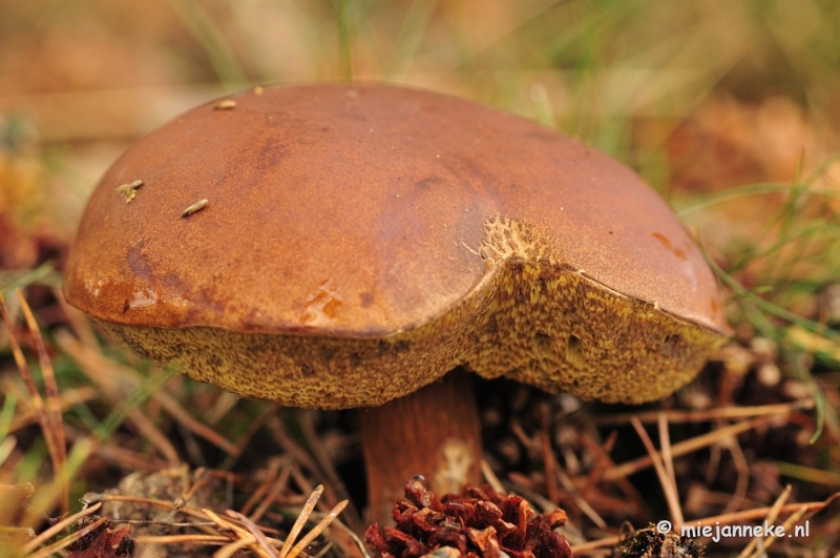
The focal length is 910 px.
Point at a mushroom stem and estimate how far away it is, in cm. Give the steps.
Position in the image: (422, 442)
Endpoints: (368, 496), (473, 392)
Apparent span = √((473 - 368)² + (496 - 392)²) = 148 px
Actual span ≈ 2.5 cm
Depth = focal length · actual span / apparent span = 910 · 2.5 / 148 = 15.4 cm
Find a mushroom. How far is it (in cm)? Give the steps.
Position in the image: (395, 268)
Endpoints: (80, 226), (720, 305)
Apparent span = √((720 - 80)² + (305 - 226)²) = 645 px
Actual span ≈ 9.4 cm
Depth = focal length · actual span / apparent span = 910 · 9.4 / 645 = 13.3 cm
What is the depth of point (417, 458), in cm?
15.6
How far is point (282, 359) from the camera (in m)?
0.125
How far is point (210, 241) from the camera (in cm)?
12.5
